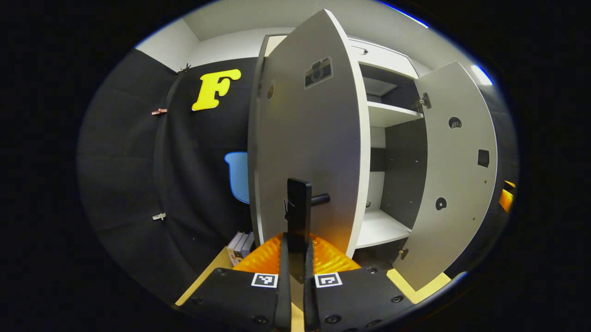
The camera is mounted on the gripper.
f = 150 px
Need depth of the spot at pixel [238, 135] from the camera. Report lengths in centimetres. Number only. 54.2
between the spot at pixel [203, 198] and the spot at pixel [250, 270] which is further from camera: spot at pixel [203, 198]
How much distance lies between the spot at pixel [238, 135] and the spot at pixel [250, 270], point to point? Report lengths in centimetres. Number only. 55.7
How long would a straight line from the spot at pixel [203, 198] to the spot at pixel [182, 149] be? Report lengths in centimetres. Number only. 27.5
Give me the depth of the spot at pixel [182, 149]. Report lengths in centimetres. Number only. 53.4
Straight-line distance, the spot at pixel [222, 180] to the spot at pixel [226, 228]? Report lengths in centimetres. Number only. 26.7
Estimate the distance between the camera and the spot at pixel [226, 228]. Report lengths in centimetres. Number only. 59.2
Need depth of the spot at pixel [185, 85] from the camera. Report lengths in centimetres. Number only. 49.3
